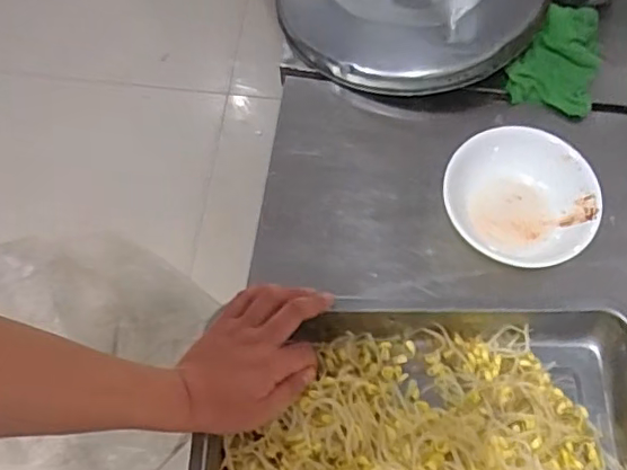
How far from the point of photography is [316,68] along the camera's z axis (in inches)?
29.68

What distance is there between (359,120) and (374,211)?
0.13 meters

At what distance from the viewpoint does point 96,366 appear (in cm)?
44.0

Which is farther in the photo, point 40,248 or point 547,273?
point 40,248

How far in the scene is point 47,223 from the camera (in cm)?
208.9

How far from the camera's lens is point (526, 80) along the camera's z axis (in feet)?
2.41

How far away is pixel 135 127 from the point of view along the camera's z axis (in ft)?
6.38

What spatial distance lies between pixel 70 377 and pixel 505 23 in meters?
0.56

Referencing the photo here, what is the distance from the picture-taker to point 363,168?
27.09 inches

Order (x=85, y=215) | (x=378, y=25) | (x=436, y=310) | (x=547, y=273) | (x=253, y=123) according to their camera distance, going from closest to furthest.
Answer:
1. (x=436, y=310)
2. (x=547, y=273)
3. (x=378, y=25)
4. (x=253, y=123)
5. (x=85, y=215)

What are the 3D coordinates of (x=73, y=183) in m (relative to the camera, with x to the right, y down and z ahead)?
(-0.736, -0.155, 2.053)

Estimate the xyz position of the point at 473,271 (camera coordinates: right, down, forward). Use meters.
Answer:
(0.159, 0.036, 0.621)

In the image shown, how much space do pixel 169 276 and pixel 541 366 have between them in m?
1.10

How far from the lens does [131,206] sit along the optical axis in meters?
2.00

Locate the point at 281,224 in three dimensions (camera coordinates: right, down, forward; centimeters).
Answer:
(-3.2, -0.9, 65.8)

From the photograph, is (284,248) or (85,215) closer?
(284,248)

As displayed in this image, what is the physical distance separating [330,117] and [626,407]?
1.403 ft

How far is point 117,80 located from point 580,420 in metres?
1.70

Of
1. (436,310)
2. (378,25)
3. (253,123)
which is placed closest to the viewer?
(436,310)

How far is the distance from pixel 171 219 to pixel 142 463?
0.83 meters

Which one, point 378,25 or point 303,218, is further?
point 378,25

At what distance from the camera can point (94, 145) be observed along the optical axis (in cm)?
202.0

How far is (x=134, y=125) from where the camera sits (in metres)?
1.95
